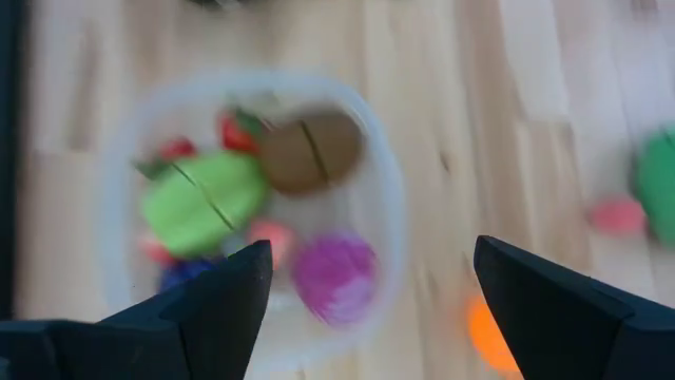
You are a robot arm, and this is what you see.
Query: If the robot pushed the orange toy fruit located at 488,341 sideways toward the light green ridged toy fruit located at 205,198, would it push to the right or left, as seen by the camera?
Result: left
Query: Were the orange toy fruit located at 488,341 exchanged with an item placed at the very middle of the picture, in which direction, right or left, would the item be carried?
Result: right
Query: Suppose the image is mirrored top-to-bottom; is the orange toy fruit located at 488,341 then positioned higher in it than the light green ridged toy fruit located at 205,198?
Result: yes
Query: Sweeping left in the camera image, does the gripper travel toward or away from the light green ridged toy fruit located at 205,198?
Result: toward
